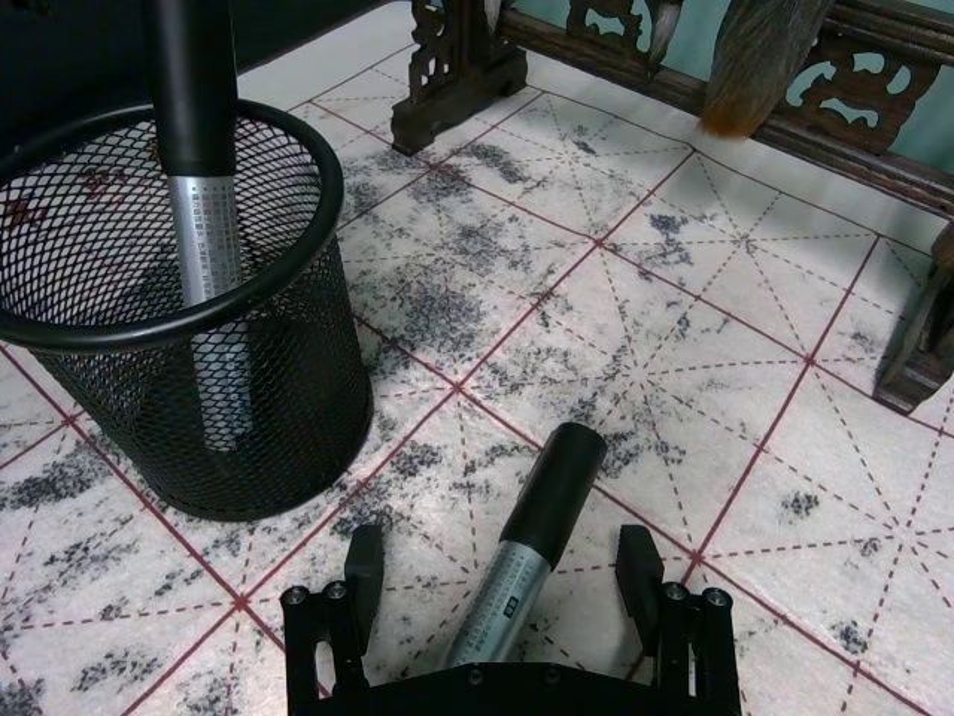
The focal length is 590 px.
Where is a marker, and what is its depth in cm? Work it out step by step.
Pixel: (525, 560)
Endpoints: (500, 539), (556, 566)
Span in the image = sqrt((556 - 500)^2 + (566 - 539)^2) = 62 px
Actual span ≈ 1.8 cm
Distance = focal length * actual span / span in the image = 590 * 1.8 / 62 = 17.1 cm
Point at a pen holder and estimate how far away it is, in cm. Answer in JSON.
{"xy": [285, 404], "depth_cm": 15.8}
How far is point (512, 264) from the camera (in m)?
0.259
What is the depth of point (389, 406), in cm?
21.5
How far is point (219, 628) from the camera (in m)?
0.167
